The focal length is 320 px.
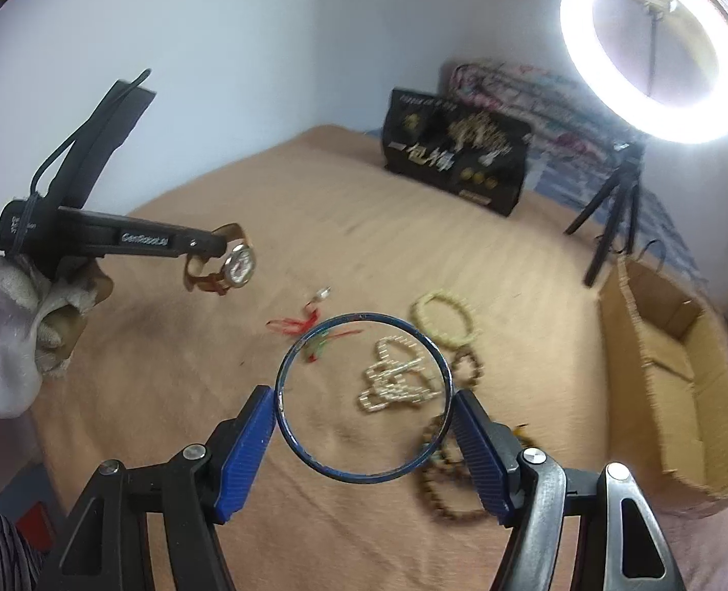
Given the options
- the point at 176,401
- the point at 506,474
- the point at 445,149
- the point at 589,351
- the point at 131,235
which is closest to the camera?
the point at 506,474

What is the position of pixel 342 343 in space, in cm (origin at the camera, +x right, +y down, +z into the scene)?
(-1.6, 3.6, 23.6)

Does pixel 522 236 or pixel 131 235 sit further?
pixel 522 236

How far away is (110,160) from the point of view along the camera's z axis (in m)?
0.322

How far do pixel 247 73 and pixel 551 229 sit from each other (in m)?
0.583

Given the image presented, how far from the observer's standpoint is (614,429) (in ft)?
0.546

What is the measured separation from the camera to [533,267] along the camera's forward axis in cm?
33.1

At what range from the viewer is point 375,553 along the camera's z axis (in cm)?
12.8

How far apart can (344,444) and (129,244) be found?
16.8cm

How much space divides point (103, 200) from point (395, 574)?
0.561 meters

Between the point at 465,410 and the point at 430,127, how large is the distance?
0.451 meters

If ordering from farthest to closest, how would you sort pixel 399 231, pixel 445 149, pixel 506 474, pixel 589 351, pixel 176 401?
pixel 445 149, pixel 399 231, pixel 589 351, pixel 176 401, pixel 506 474

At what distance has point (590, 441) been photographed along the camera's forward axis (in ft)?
0.568

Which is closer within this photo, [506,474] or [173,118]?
[506,474]

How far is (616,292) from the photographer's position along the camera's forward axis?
0.234m

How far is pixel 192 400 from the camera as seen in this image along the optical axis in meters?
0.191

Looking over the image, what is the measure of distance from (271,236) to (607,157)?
1128 millimetres

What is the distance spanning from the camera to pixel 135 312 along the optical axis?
0.243 metres

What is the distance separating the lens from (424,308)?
0.266 meters

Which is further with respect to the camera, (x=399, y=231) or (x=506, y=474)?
(x=399, y=231)

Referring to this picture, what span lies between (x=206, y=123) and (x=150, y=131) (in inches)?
4.21

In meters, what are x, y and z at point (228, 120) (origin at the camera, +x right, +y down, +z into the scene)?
(-0.241, -0.319, 0.466)

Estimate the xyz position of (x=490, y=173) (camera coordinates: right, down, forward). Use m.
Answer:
(0.181, -0.177, 0.403)
